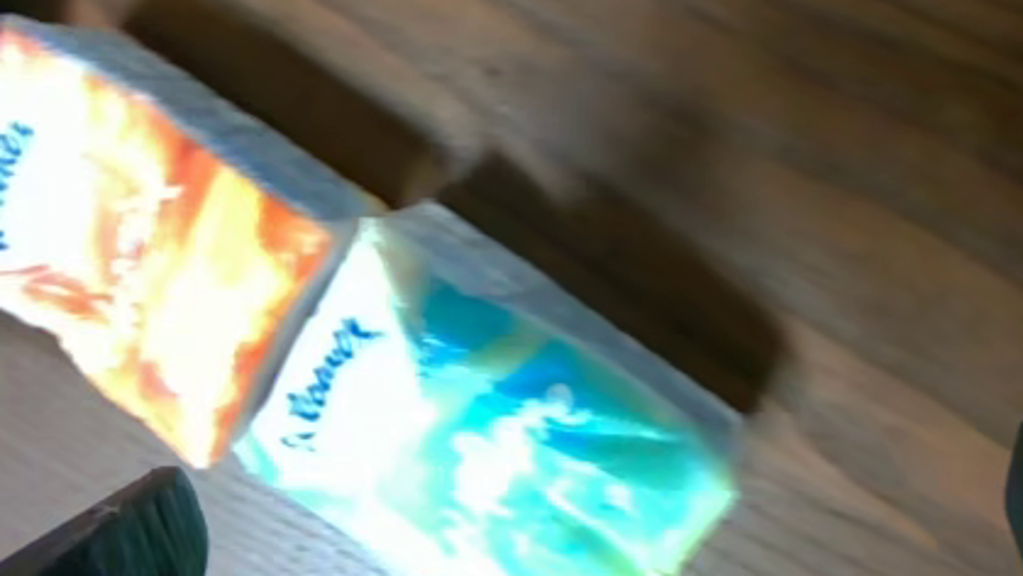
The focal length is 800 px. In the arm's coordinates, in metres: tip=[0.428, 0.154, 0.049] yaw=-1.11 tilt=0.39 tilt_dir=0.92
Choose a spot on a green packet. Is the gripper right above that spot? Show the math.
Green packet: pixel (474, 425)
Going straight down, the gripper lands at: (611, 434)
Gap right in the image ≈ -0.022 m
Gap up in the image ≈ 0.001 m
Image right, in the arm's axes = (cos(yaw), sin(yaw)) = (cos(-1.11), sin(-1.11)) = (0.445, -0.896)
Image up, in the arm's axes = (-sin(yaw), cos(yaw)) = (0.896, 0.445)
Move = gap right × image right + gap up × image up = -0.022 × (0.445, -0.896) + 0.001 × (0.896, 0.445) = (-0.009, 0.020) m
Target = tip + move = (0.428, 0.154) + (-0.009, 0.020) = (0.419, 0.174) m
Distance to move = √((-0.009)² + 0.020²) = 0.022 m
Lined up (within 0.02 m)? 0.022 ≥ 0.02, so no
